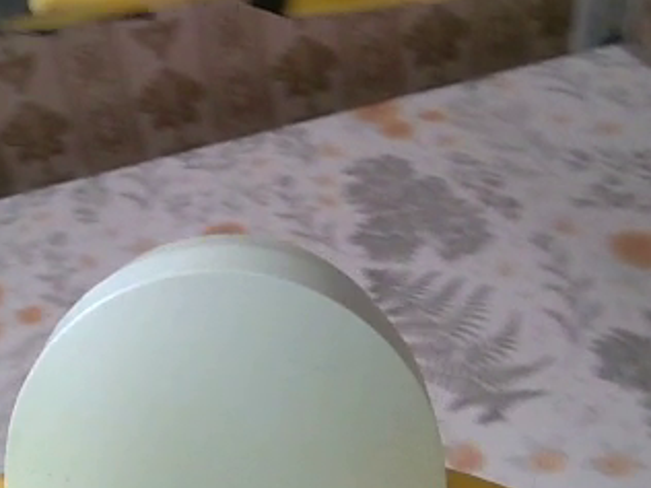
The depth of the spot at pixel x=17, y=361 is 559 mm.
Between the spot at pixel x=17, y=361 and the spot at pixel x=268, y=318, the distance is 544 mm.
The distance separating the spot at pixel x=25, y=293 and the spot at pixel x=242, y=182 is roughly 211 mm.
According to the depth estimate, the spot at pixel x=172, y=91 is 799 mm from the camera.
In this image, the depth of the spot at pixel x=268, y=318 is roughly 67 mm.
